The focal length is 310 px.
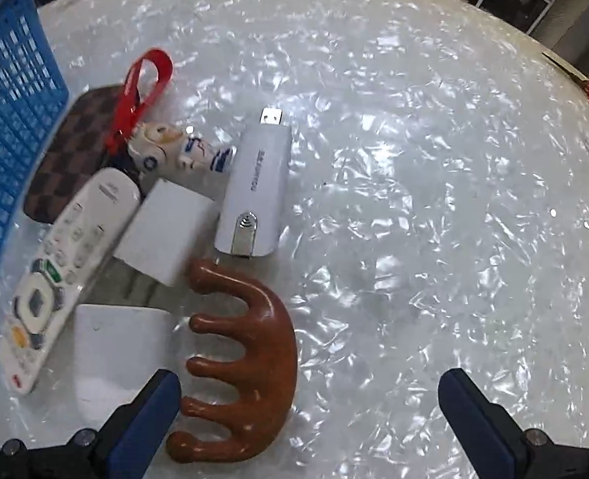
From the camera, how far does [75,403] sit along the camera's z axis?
0.121 m

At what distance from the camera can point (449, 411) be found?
8.4 centimetres

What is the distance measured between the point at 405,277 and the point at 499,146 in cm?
14.0

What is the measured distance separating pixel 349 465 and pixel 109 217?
168 mm

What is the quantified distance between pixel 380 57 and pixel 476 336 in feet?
0.705

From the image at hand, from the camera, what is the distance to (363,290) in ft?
0.494

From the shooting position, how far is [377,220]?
16.3 cm

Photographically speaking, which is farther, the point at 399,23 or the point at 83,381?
the point at 399,23

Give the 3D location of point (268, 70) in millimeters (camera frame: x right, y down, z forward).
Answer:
(-20, -123, 199)

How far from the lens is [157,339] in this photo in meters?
0.113

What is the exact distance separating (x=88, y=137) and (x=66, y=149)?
0.059 ft

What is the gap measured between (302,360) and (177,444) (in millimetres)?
72

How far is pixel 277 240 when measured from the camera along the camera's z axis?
144 mm

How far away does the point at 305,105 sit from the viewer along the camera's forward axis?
18.8 cm

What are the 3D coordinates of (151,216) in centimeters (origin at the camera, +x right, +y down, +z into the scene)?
(-6.6, -1.2, 13.1)

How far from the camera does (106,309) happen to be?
0.112m

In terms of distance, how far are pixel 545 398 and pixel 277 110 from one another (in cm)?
25.1

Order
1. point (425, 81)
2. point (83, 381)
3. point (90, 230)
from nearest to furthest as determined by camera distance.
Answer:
point (83, 381), point (90, 230), point (425, 81)

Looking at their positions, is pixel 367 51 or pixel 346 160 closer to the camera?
pixel 346 160

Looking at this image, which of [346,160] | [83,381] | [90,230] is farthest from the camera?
[346,160]

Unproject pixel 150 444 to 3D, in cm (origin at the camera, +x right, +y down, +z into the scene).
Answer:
(-4.5, 5.9, 7.0)

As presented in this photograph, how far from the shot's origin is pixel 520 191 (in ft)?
0.583
